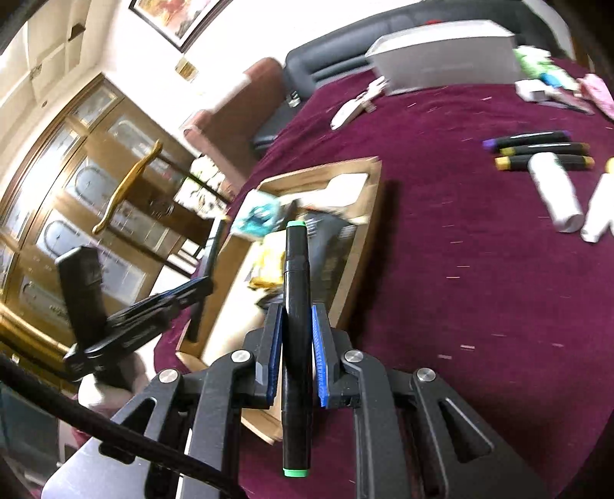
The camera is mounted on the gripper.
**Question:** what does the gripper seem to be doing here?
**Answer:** it seems to be picking up or moving a black marker over the table.

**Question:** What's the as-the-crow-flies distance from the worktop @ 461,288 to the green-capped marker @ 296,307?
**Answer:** 138 mm

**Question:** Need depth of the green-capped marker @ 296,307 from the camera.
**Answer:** 112 mm

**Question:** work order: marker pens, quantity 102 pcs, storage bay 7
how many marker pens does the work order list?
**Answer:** the work order lists 102 pcs of marker pens.

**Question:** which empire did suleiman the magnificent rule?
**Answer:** the ottoman empire

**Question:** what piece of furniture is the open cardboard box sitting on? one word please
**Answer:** table

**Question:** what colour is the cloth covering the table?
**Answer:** dark purple or maroon

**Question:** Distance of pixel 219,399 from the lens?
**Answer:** 57 mm

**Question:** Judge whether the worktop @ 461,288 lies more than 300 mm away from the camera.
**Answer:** no

